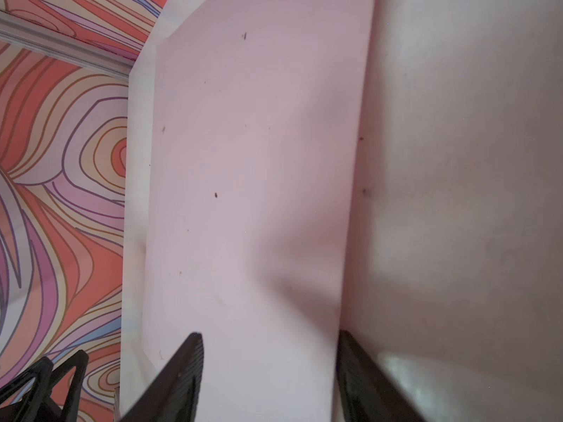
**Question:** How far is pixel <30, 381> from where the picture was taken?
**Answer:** about 22.5 cm

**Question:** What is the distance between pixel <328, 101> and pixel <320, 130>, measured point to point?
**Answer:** about 1.1 cm

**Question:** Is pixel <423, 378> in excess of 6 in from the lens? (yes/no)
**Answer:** no

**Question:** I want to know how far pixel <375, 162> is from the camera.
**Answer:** about 8.7 cm

